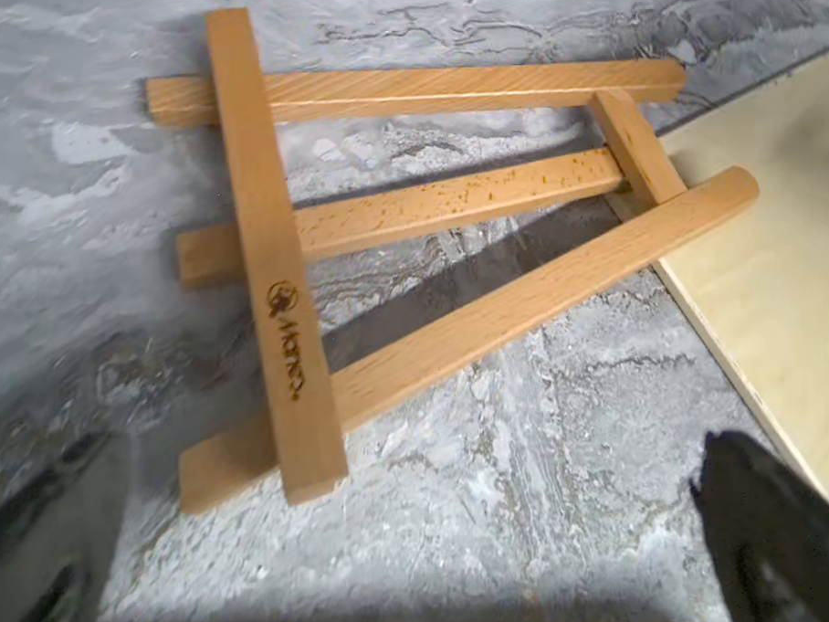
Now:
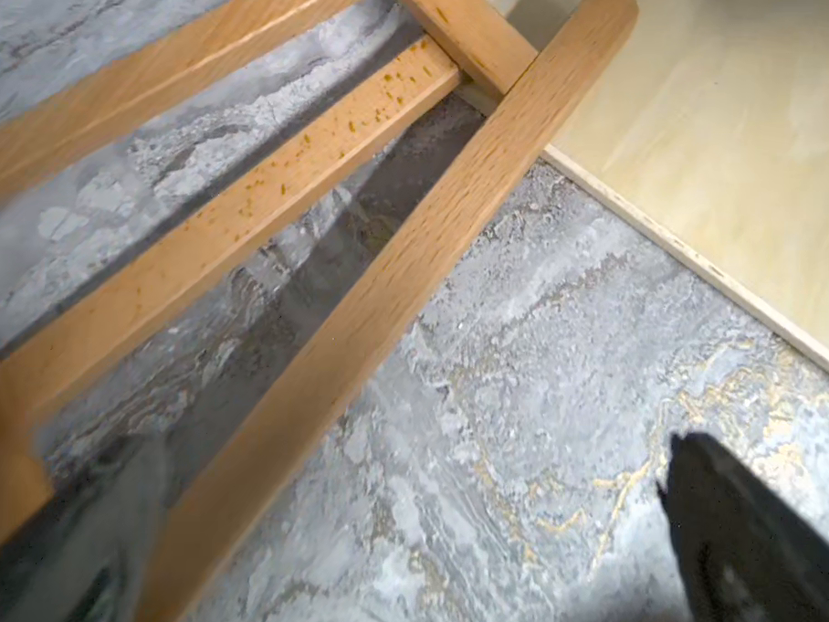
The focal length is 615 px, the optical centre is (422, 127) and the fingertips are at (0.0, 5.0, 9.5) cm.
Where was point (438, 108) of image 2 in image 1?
[593, 199]
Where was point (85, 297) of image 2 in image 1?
[349, 199]
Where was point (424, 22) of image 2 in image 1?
[611, 137]
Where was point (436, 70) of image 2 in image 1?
[607, 172]
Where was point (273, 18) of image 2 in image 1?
[518, 90]
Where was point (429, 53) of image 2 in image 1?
[606, 159]
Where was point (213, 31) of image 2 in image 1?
[478, 79]
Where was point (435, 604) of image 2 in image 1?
[506, 517]
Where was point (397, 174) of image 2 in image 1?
[552, 229]
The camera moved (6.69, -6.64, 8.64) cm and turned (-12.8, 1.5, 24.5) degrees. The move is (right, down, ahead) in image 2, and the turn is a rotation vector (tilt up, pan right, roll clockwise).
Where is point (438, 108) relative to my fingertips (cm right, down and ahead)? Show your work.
Match in image 1: (593, 199)
Lens distortion: small
Corrected for the turn = (593, 199) rotated by (12.8, -1.5, -24.5) degrees = (563, -9)
Parallax in x = 563 − 438 = 125 px
Pixels from centre = 563 − 422 = 141 px
Depth = (focal length × move right − pixels from centre × move ahead) / parallax = (615 × 6.69 − 141 × 8.64) / 125 = (4114.35 − 1218.24) / 125 = 2896.11 / 125 = 23.2 cm
Right of the camera = (x − centre x) × depth / focal length = (438 − 422) × 23.2 / 615 = 0.6 cm
Down from the camera = (y − centre y) × depth / focal length = (108 − 127) × 23.2 / 615 = -0.7 cm
Offset = (right, down, depth) − fingertips = (0.6, -0.7, 23.2) − (0.0, 5.0, 9.5) = (0.6, -5.7, 13.7) cm
Between the fingers? no
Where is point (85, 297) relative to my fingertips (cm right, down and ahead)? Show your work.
Match in image 1: (349, 199)
Lens distortion: small
Corrected for the turn = (349, 199) rotated by (12.8, -1.5, -24.5) degrees = (341, 92)
Parallax in x = 341 − 85 = 256 px
Pixels from centre = 341 − 422 = -81 px
Depth = (focal length × move right − pixels from centre × move ahead) / parallax = (615 × 6.69 − (-81) × 8.64) / 256 = (4114.35 − (-699.84)) / 256 = 4814.19 / 256 = 18.8 cm
Right of the camera ≈ -10.3 cm
Down from the camera ≈ 4.9 cm
Offset = (right, down, depth) − fingertips = (-10.3, 4.9, 18.8) − (0.0, 5.0, 9.5) = (-10.3, -0.1, 9.3) cm
Between the fingers? no
